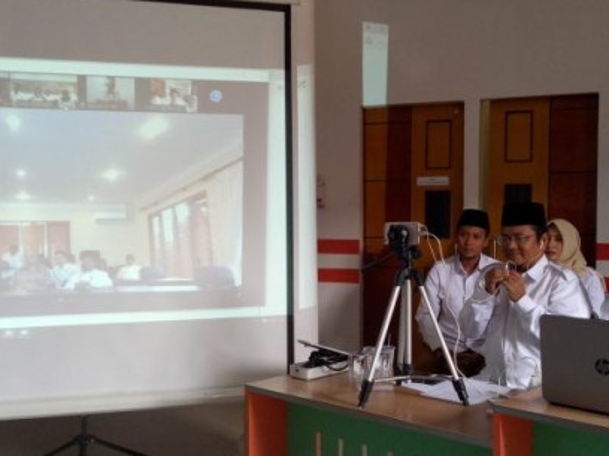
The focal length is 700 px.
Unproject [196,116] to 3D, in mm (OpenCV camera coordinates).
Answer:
(-476, -492, 3169)

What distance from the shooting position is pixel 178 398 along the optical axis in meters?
3.09

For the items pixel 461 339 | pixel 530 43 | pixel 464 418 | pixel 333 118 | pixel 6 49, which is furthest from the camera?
pixel 333 118

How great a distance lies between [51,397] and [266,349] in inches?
36.5

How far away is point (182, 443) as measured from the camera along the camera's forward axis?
415 cm

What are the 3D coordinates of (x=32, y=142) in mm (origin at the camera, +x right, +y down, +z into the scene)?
(-1121, -353, 2991)

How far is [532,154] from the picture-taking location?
468cm

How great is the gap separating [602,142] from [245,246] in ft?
8.07

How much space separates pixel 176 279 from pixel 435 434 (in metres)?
1.53

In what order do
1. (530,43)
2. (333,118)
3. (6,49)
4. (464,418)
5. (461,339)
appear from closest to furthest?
(464,418), (6,49), (461,339), (530,43), (333,118)

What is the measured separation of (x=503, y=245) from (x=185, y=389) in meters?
1.52

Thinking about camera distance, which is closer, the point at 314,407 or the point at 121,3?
the point at 314,407

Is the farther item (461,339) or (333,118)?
(333,118)

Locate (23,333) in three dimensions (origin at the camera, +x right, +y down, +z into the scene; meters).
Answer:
(-1.15, 0.43, 2.95)

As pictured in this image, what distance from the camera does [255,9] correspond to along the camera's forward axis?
3286mm

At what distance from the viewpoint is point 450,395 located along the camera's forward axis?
7.54 ft

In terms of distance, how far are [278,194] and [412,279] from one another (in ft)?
3.43

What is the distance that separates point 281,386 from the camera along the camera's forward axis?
8.22 ft

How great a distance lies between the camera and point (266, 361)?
3.26 metres

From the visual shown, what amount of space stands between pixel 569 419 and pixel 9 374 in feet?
7.25

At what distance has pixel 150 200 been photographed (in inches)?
123

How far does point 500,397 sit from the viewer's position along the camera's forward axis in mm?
2157

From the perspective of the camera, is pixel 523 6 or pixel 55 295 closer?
pixel 55 295
